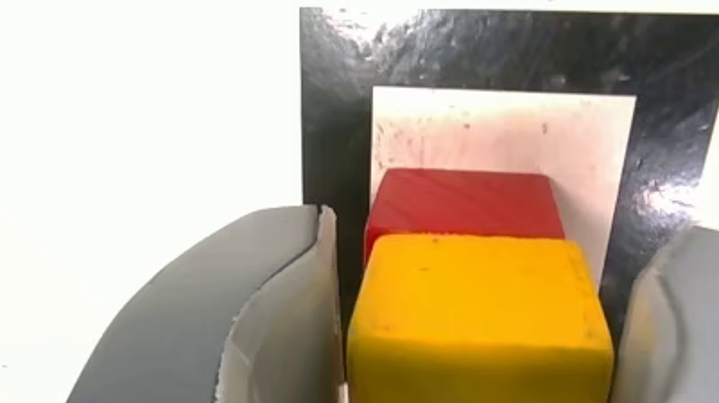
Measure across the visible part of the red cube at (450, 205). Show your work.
Real size ≈ 4.3 cm
Edges: (371, 211), (557, 198)
Size in the image = √((557 − 371)² + (211 − 198)²) = 186 px
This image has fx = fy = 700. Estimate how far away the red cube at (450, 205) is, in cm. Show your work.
Depth = focal length × real size ÷ size in the image = 700 × 4.3 ÷ 186 = 16.2 cm
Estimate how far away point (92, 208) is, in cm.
20.1
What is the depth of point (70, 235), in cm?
20.7
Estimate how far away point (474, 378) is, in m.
0.107
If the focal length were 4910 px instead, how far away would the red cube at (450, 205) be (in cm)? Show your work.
Depth = focal length × real size ÷ size in the image = 4910 × 4.3 ÷ 186 = 113.5 cm
